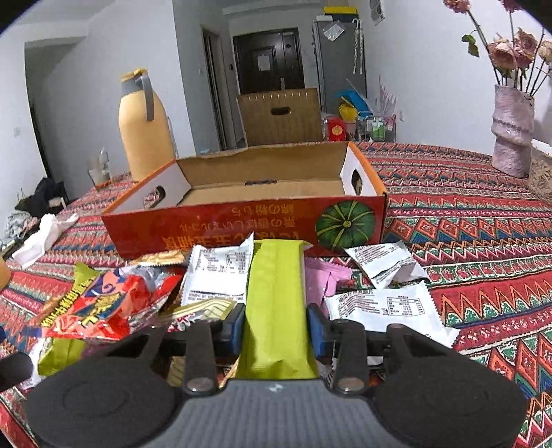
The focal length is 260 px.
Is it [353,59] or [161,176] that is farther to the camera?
[353,59]

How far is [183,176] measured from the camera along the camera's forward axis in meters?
0.45

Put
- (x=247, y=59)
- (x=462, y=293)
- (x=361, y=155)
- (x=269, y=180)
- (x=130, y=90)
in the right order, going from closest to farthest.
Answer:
1. (x=462, y=293)
2. (x=361, y=155)
3. (x=269, y=180)
4. (x=130, y=90)
5. (x=247, y=59)

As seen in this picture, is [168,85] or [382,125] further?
[168,85]

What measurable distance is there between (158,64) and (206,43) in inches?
41.45

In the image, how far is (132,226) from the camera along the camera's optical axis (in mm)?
262

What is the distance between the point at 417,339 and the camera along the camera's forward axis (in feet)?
0.25

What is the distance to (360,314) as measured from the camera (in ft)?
0.50

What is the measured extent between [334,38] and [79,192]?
4095 mm

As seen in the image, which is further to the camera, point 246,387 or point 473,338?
point 473,338

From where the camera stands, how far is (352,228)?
0.777ft

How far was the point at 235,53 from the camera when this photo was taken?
3.62 metres

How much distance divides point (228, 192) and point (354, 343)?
400 millimetres

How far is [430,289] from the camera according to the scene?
20.5 centimetres

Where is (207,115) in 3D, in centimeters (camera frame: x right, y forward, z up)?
(-88.9, 289.7, 171.9)

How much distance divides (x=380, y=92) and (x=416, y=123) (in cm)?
88.1

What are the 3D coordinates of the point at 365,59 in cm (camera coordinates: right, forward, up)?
(98.3, 215.4, 211.1)

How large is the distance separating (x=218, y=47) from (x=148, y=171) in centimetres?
379.4

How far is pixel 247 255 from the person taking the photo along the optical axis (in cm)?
19.4

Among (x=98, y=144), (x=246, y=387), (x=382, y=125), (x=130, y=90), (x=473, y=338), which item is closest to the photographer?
(x=246, y=387)

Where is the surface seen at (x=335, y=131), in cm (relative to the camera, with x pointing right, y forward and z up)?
(42.9, 170.7, 85.7)

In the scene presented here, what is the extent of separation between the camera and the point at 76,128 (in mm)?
2436

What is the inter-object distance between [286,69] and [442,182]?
14.992ft
